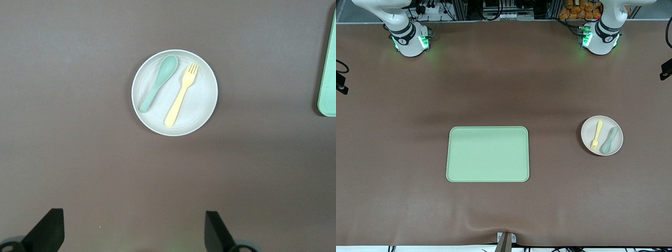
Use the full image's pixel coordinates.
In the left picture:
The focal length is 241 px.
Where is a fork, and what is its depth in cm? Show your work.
Location: (182, 94)
Endpoints: (168, 126), (194, 63)
Span in the image = sqrt((194 - 168)**2 + (126 - 63)**2) = 68 px
True span ~ 16.1 cm
Distance = focal length * true span / span in the image = 241 * 16.1 / 68 = 57.1 cm
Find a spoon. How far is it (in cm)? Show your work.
Location: (157, 83)
Endpoints: (146, 111), (174, 55)
Span in the image = sqrt((174 - 146)**2 + (111 - 55)**2) = 63 px
True span ~ 14.5 cm
Distance = focal length * true span / span in the image = 241 * 14.5 / 63 = 55.5 cm
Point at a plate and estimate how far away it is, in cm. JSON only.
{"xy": [200, 109], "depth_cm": 58.3}
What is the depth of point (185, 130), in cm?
58.9
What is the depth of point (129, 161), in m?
0.62
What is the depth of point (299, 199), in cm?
64.1
